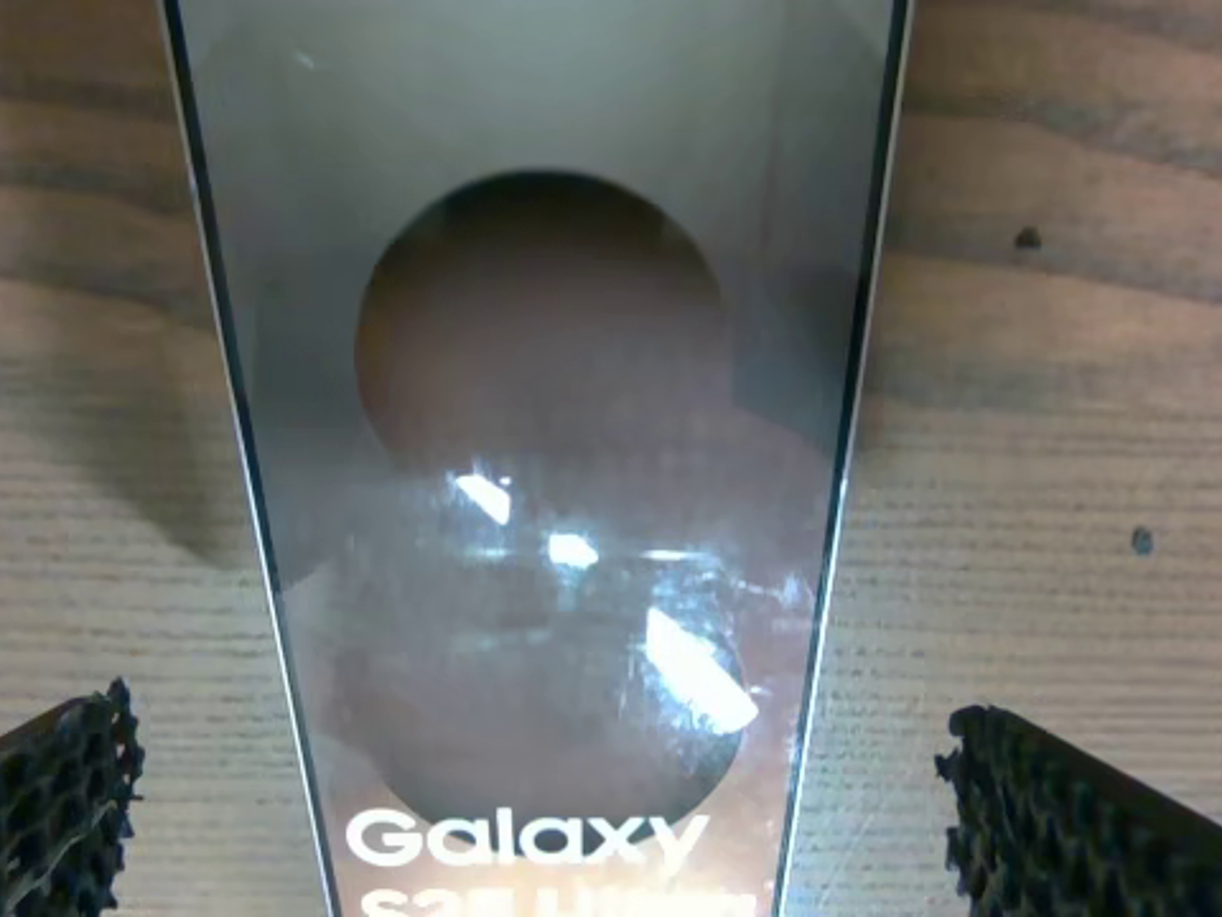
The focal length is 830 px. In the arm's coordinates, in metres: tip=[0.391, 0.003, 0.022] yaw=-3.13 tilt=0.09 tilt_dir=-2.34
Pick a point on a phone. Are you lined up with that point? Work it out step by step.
Phone: pixel (543, 192)
Where the gripper would land: (547, 630)
Offset right in the picture ≈ 0.000 m
Offset up in the picture ≈ 0.060 m
Picture right, in the arm's axes = (cos(yaw), sin(yaw)) = (cos(-3.13), sin(-3.13)) = (-1.000, -0.012)
Picture up, in the arm's axes = (-sin(yaw), cos(yaw)) = (0.012, -1.000)
Move = offset right × picture right + offset up × picture up = 0.000 × (-1.000, -0.012) + 0.060 × (0.012, -1.000) = (0.001, -0.060) m
New position = tip + move = (0.391, 0.003) + (0.001, -0.060) = (0.392, -0.057) m
Length of the move = √(0.001² + (-0.060)²) = 0.060 m
Lined up (within 0.02 m)? 0.060 ≥ 0.02, so no
